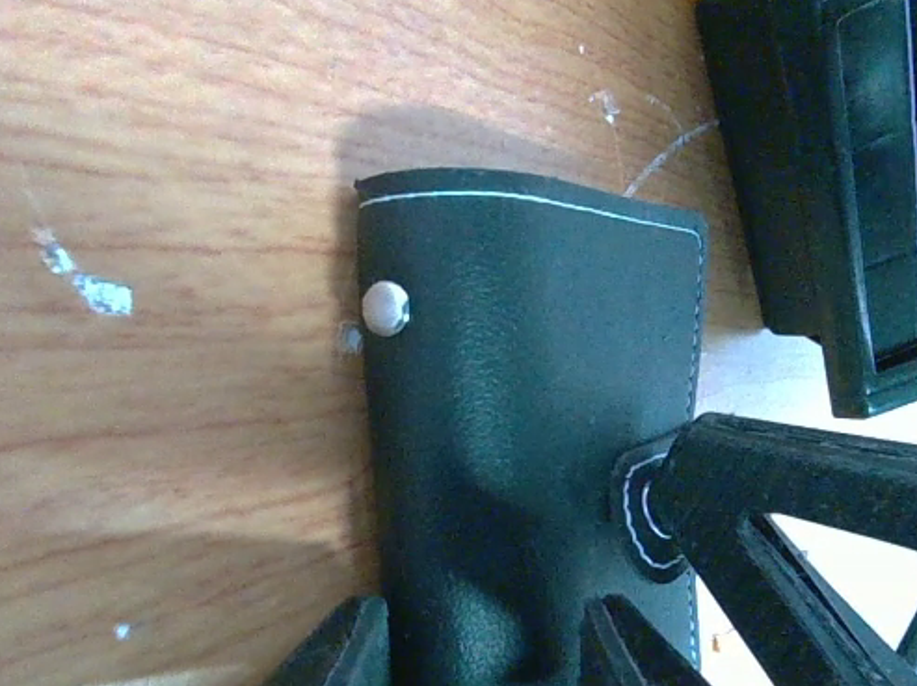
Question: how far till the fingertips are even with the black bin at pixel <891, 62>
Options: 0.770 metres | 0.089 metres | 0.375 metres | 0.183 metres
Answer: 0.089 metres

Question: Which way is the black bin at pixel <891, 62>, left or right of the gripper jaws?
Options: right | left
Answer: right

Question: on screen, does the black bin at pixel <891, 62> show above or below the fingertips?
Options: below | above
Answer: above

